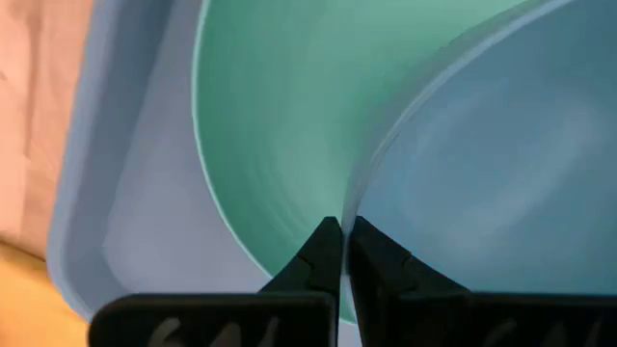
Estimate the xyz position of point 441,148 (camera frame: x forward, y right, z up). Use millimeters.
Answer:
(126, 53, 11)

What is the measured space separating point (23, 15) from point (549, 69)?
0.223 metres

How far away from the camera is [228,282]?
22.2cm

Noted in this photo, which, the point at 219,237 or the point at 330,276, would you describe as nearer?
the point at 330,276

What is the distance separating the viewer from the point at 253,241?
164 millimetres

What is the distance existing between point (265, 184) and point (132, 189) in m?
0.084

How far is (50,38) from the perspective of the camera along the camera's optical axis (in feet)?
0.490

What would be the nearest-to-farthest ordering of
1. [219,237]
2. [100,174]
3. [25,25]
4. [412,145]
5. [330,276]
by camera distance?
[330,276] → [412,145] → [25,25] → [100,174] → [219,237]

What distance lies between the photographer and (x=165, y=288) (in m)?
0.224

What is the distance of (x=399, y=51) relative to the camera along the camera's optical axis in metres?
0.150

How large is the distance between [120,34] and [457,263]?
0.579 feet

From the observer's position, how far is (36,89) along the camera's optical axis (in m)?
0.161

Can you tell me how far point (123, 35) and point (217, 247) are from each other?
13.2 cm

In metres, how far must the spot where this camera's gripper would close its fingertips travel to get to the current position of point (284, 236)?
0.074

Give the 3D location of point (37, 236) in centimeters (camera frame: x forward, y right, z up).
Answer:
(20.5, -18.1, -4.0)

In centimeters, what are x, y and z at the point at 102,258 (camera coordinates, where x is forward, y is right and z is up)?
(20.5, -13.8, -5.5)

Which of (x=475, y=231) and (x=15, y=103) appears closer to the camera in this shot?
(x=475, y=231)

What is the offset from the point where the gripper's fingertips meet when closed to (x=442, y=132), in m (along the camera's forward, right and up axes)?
(0.013, 0.041, 0.036)

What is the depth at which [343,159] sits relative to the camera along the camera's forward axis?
0.175 meters

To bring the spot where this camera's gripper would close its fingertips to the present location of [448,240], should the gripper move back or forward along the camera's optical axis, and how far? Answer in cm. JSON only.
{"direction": "forward", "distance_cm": 2.8}

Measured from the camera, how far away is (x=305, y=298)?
0.115 feet

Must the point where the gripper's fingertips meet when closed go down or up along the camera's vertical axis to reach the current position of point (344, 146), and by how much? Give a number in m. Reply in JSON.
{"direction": "up", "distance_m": 0.034}

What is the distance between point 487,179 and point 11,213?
0.900 feet

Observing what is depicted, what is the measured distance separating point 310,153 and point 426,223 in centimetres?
7.2

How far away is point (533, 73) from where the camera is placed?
0.107m

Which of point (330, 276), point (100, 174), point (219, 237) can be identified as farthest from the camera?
point (219, 237)

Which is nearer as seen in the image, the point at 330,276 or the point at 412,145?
the point at 330,276
